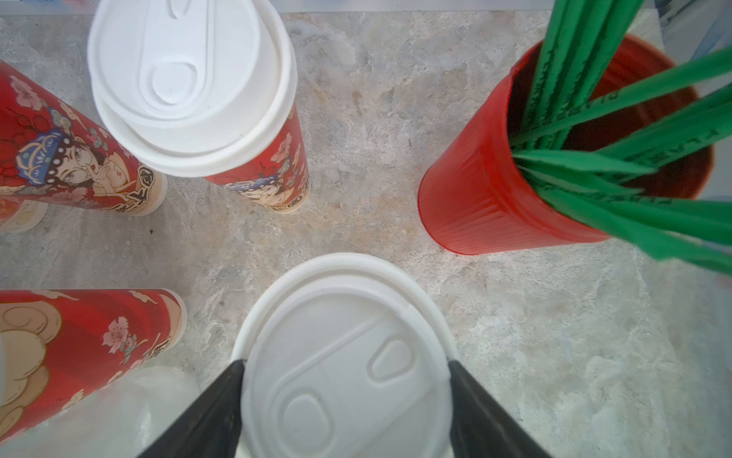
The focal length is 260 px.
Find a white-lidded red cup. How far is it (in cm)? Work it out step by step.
Pixel: (194, 70)
Endpoints: (96, 106), (294, 106)
Size in pixels = 294 - 96 = 198 px
True size ≈ 8.5 cm
Distance = focal length × true size / size in pixels = 260 × 8.5 / 198 = 11.2 cm
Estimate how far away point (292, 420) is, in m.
0.084
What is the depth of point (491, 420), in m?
0.065
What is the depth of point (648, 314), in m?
0.267
